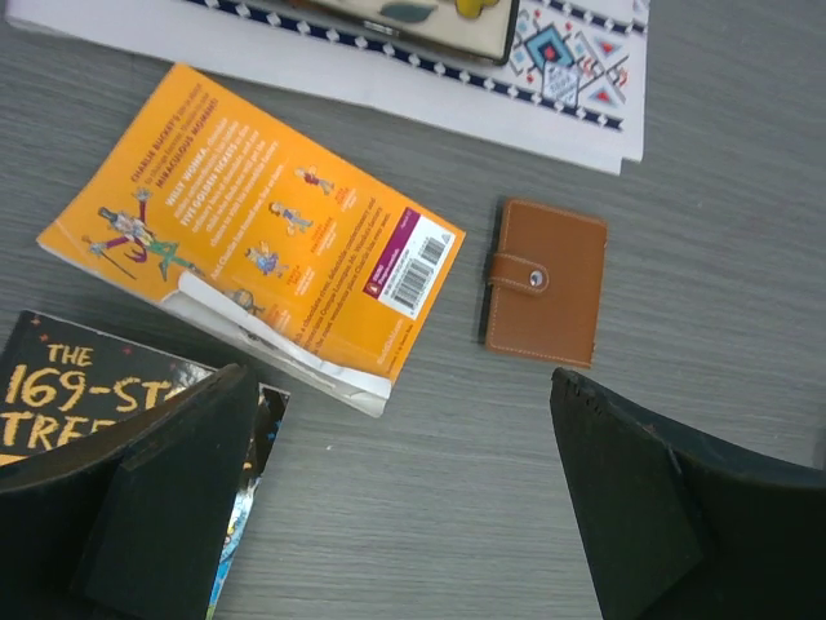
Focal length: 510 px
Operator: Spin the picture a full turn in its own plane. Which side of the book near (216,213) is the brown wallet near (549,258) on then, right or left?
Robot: right
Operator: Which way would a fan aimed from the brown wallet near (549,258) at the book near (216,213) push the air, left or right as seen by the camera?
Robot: left
